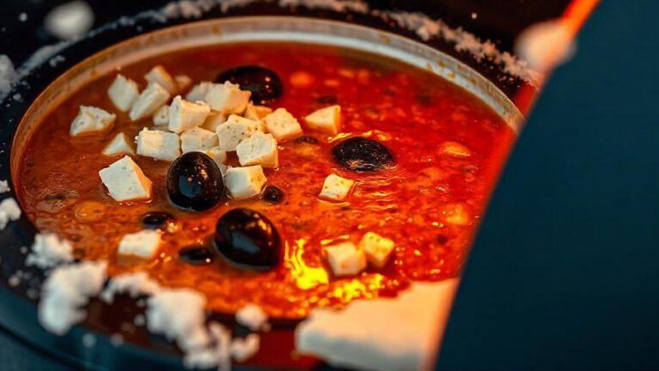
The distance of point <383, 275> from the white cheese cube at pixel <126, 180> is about 9.0 centimetres.
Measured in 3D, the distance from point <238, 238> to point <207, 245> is 1.7 centimetres.
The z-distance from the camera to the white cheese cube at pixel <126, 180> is 51.9 centimetres.
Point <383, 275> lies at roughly 49.2 centimetres from the camera.
